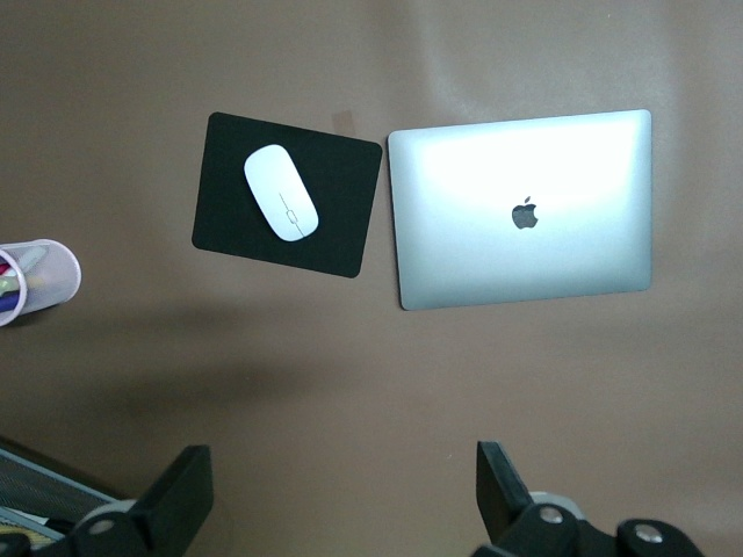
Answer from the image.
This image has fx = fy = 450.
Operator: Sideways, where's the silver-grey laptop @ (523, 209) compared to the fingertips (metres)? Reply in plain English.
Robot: 0.183 m right to line up with the silver-grey laptop @ (523, 209).
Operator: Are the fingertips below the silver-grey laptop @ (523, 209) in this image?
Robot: Yes.
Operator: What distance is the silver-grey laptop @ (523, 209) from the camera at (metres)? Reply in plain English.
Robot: Approximately 0.527 m.
